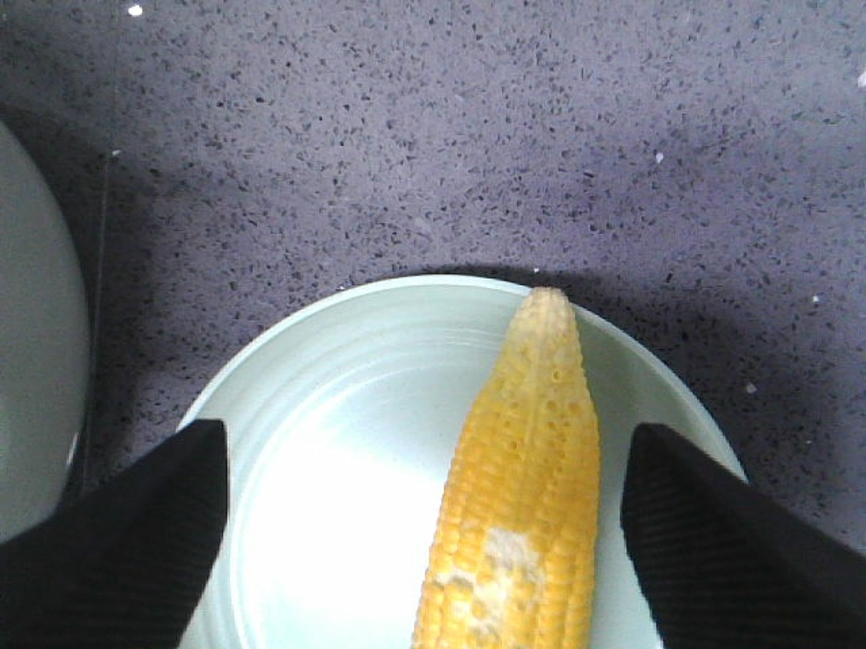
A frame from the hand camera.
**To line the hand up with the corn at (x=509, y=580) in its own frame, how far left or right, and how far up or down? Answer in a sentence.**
The sideways and vertical offset from the gripper's axis to the corn at (x=509, y=580) is 0.018 m right and 0.046 m down.

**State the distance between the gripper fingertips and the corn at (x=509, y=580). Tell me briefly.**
0.055 m.

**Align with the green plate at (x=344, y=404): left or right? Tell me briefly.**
Left, judging by the image.

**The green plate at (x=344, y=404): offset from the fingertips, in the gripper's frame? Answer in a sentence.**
You'd move 0.028 m left, 0.039 m down and 0.094 m forward.

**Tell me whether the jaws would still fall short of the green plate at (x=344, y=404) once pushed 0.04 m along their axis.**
Yes

